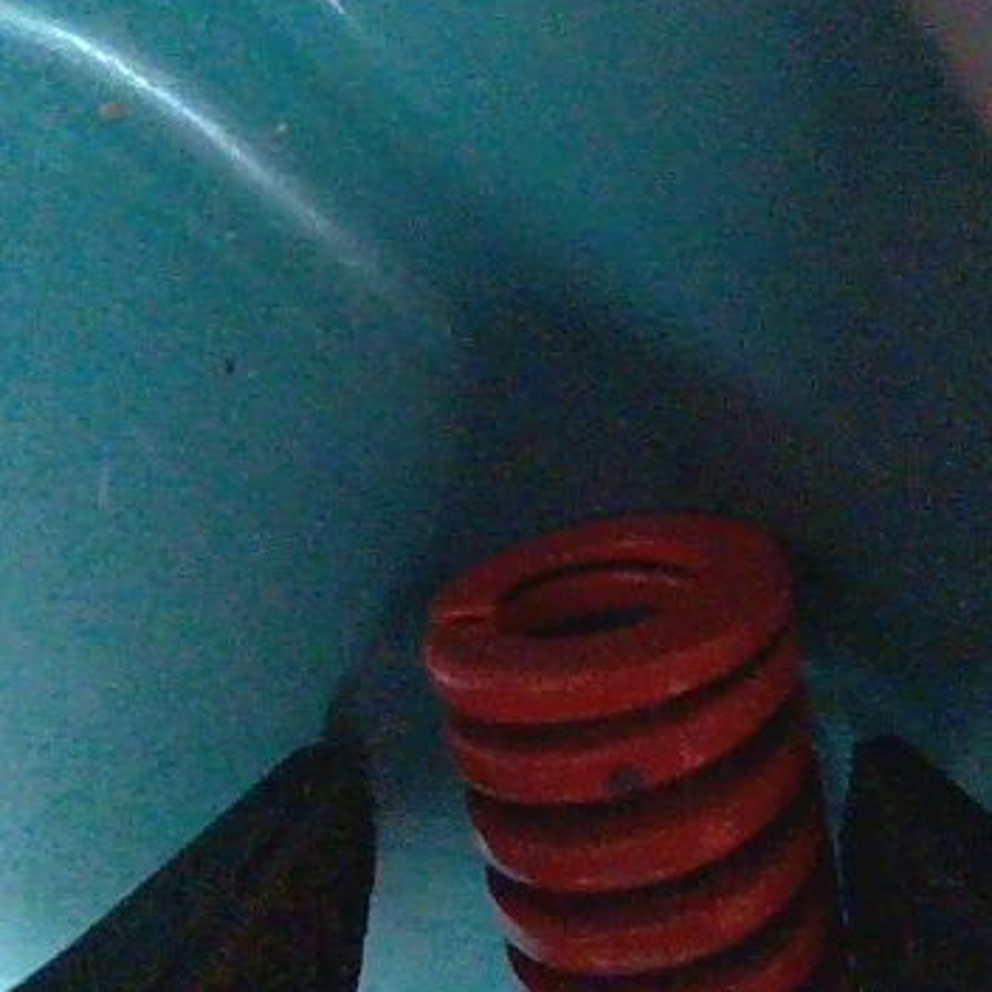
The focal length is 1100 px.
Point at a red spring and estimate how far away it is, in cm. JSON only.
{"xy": [612, 660], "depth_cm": 7.6}
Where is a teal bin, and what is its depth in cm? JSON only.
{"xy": [286, 181], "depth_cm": 8.4}
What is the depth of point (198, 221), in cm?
8.4
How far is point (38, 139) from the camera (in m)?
0.079
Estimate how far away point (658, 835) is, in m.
0.076
